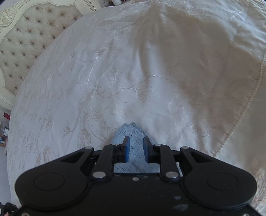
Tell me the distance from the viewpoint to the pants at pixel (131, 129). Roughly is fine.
Close to 9 inches.

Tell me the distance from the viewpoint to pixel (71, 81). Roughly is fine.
Close to 17 inches.

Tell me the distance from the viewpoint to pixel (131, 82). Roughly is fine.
Close to 11 inches.

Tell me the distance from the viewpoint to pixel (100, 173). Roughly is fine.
Close to 2 inches.

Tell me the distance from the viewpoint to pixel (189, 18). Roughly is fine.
Close to 8 inches.

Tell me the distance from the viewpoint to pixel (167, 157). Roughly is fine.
Close to 3 inches.

